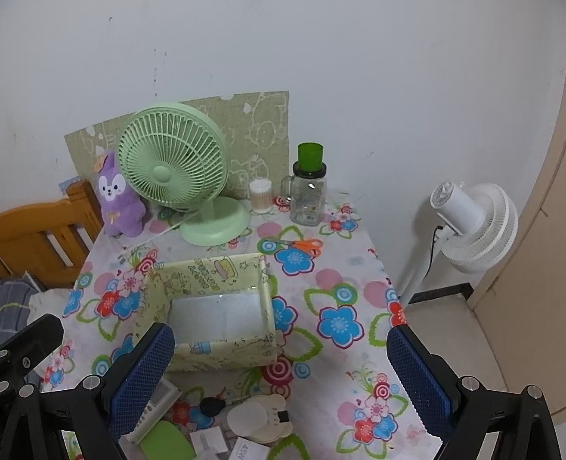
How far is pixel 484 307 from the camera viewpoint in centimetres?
108.0

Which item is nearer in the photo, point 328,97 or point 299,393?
point 299,393

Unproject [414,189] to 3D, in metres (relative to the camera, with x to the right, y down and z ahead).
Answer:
(0.420, -0.135, 0.771)

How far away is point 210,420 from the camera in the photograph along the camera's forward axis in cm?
30.1

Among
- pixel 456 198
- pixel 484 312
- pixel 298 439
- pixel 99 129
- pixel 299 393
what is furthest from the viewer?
pixel 484 312

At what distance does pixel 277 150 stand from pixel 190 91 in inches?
10.34

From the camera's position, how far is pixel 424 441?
0.25 metres

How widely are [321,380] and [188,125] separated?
1.449 ft

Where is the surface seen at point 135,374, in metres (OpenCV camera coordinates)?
(-0.051, 0.049, 0.072)

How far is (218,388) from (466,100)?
0.93 metres

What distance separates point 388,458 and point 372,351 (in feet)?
0.59

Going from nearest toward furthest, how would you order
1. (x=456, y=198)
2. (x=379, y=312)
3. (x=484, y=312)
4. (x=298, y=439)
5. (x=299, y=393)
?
(x=298, y=439) → (x=299, y=393) → (x=379, y=312) → (x=456, y=198) → (x=484, y=312)

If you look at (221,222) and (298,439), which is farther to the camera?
(221,222)

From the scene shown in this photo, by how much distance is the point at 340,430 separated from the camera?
0.945 ft

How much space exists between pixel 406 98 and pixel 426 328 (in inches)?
43.67

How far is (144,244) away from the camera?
0.59 m

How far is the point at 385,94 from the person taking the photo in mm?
571

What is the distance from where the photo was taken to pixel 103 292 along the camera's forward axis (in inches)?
18.72

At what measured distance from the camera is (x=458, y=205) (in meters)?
0.60

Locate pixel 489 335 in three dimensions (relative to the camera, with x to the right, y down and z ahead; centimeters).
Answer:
(113.1, 54.0, 102.8)

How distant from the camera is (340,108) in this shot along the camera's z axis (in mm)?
593

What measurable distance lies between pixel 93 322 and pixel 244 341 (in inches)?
14.14
